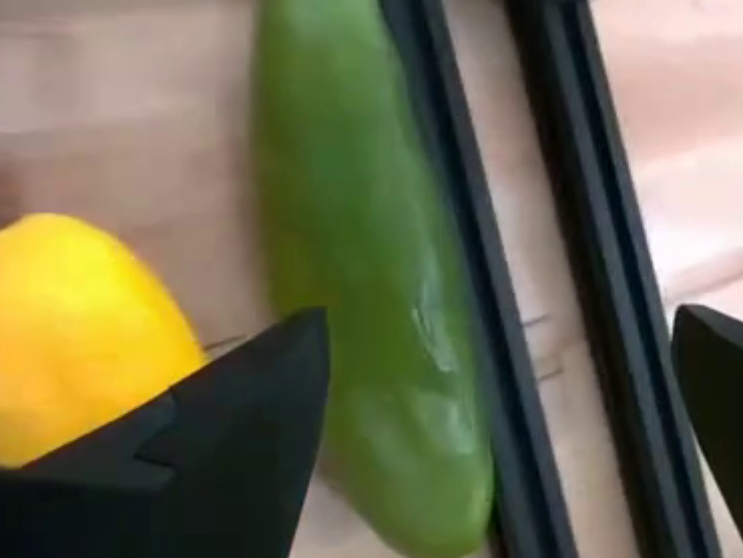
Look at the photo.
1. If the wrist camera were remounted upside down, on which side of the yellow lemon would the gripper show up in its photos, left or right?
left
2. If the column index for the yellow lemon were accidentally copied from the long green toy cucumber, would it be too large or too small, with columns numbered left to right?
too large
